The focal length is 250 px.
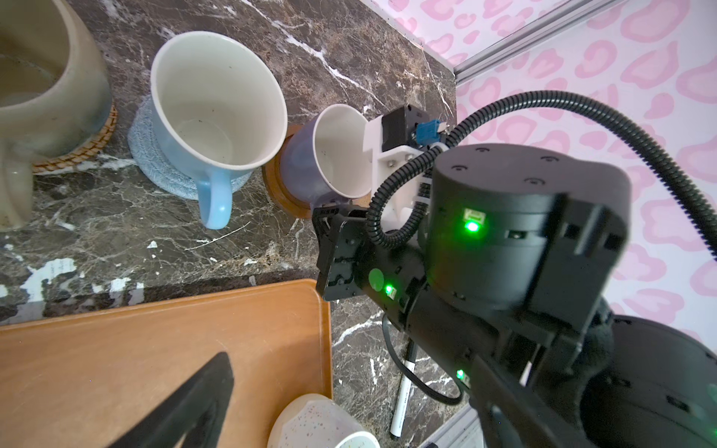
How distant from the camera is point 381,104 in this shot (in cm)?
42.7

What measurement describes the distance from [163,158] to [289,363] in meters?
0.239

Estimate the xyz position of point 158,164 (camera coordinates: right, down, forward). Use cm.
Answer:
(-17.0, -5.0, 22.5)

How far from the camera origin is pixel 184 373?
0.230 meters

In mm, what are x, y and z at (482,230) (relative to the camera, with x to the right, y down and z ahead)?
(50, 3, 94)

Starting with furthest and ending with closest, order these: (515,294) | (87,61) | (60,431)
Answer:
(60,431) > (87,61) > (515,294)

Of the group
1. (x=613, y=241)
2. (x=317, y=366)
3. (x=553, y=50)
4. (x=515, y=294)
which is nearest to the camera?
(x=613, y=241)

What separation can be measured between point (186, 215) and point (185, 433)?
0.213 metres

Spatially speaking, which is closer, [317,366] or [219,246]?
[219,246]

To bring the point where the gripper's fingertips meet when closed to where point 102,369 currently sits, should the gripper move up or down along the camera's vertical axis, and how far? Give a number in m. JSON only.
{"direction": "down", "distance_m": 0.056}

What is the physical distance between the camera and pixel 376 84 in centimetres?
42.2

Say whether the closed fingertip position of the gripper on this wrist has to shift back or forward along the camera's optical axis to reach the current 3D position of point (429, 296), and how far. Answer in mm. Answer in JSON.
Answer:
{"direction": "forward", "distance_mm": 54}

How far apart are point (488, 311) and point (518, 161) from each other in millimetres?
61

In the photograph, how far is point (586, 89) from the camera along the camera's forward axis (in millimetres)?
474

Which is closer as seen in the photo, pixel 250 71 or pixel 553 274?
pixel 553 274

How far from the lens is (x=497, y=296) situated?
0.103 meters

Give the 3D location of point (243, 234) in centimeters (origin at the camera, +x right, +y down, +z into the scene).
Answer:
(-11.5, 1.1, 27.3)

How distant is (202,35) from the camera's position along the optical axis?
0.157 metres

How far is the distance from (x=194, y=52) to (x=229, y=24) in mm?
157

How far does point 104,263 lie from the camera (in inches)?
8.01

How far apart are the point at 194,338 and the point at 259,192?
150mm

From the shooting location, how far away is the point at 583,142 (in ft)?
1.568

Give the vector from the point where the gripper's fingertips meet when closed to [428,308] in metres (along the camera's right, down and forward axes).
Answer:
(0.047, -0.004, 0.052)

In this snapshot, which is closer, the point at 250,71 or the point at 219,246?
the point at 250,71

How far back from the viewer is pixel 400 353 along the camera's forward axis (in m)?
0.419

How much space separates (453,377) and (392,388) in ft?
1.043

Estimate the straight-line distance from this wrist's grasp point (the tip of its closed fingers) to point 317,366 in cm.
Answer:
25.4
